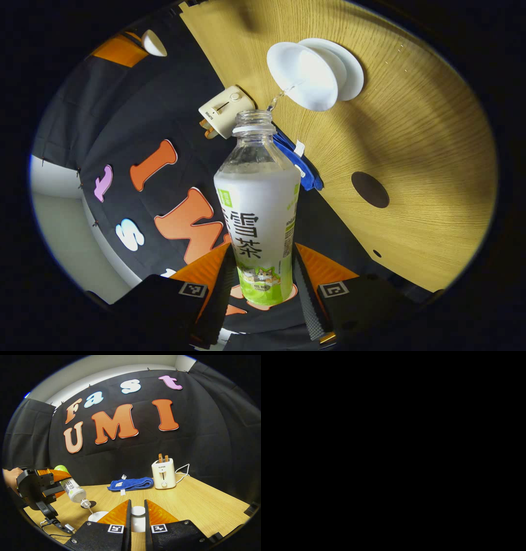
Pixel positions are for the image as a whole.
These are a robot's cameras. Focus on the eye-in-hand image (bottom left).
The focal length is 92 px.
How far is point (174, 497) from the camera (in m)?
0.316
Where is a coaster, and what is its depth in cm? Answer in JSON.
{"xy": [93, 503], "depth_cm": 37.8}
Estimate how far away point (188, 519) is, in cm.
16.5
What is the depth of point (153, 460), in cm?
62.2
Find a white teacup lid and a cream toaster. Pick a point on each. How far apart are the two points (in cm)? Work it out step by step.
White teacup lid: at (138, 510), depth ~ 11.4 cm
Cream toaster: at (164, 473), depth ~ 41.1 cm
Difference across the image ~ 12.8 cm
Depth difference = 41.1 - 11.4 = 29.7 cm
Total distance = sqrt(difference across the image**2 + depth difference**2) = sqrt(12.8**2 + 29.7**2) = 32.3 cm
